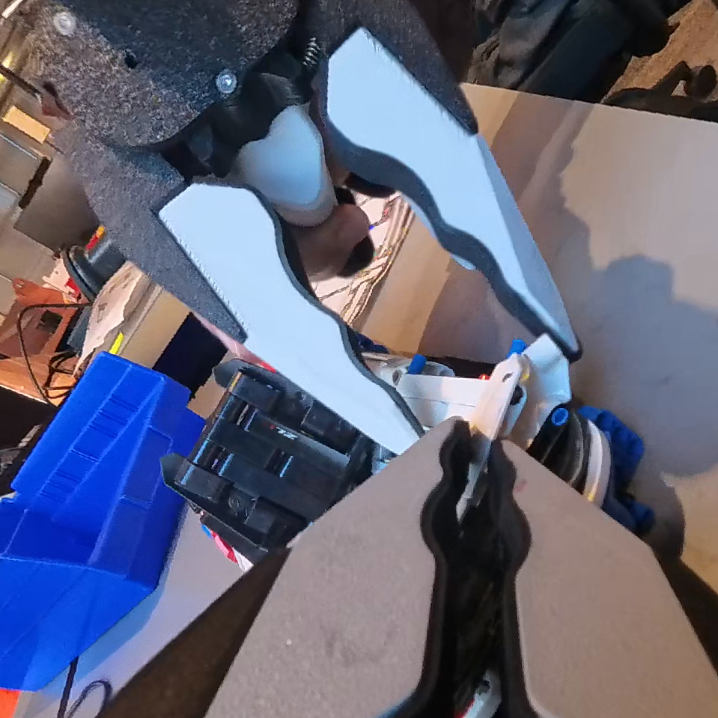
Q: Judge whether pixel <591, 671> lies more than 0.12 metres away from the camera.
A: no
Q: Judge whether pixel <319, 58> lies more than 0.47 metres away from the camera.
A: no
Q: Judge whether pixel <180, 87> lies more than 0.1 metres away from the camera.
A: yes
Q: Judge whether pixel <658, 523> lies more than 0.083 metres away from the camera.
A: yes
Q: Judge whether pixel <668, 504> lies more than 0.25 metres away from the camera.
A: no
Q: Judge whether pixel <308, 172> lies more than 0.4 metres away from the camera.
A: no
